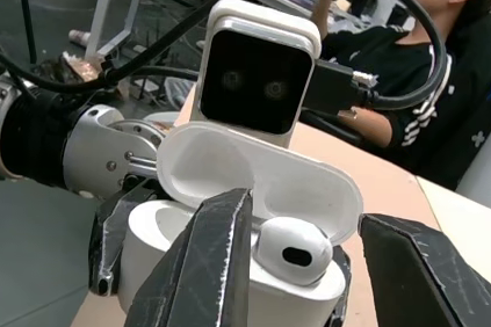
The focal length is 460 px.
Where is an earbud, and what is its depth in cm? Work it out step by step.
Location: (293, 248)
Endpoints: (258, 237), (328, 263)
Size in pixels = √((328 − 258)² + (263 − 237)²) = 75 px
Physical size ≈ 1.8 cm
Depth = focal length × physical size / size in pixels = 460 × 1.8 / 75 = 11.0 cm
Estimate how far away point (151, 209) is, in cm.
13.0
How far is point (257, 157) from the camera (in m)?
0.131
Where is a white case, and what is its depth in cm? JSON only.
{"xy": [207, 159], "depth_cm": 13.1}
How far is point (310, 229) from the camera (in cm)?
11.5
